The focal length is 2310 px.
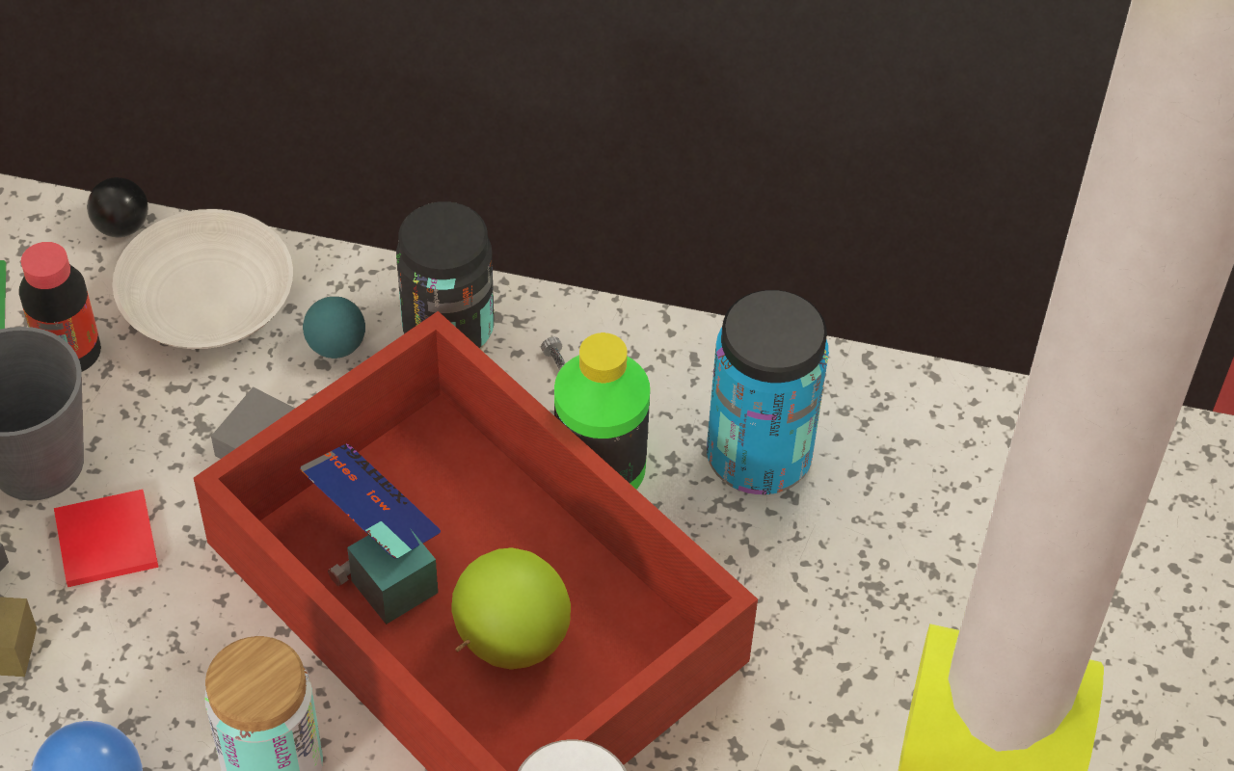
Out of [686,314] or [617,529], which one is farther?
[686,314]

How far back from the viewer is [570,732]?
4.396 feet

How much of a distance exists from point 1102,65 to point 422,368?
550 mm

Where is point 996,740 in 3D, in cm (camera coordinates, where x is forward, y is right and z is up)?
(116.8, 19.2, -18.0)

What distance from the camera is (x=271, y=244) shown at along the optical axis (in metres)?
1.63

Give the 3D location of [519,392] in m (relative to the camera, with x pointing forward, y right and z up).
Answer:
(1.487, -0.063, -0.005)

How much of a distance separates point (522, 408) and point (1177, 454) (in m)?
0.45

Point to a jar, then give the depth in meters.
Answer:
[766, 391], 1.437 meters

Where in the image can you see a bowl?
[202,279]

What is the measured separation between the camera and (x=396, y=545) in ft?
4.73

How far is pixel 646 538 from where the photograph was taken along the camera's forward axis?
1445 millimetres

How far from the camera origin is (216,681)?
1.32 meters

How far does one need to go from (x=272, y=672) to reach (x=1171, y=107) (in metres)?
0.69

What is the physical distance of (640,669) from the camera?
57.04 inches

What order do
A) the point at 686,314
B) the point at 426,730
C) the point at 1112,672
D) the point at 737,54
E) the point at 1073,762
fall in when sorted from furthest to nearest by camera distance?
the point at 737,54
the point at 686,314
the point at 1112,672
the point at 426,730
the point at 1073,762

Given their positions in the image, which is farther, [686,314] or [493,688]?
[686,314]

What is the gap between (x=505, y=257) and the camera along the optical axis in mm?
2013

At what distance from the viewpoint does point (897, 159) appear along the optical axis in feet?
5.92

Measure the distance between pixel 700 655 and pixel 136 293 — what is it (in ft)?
1.64
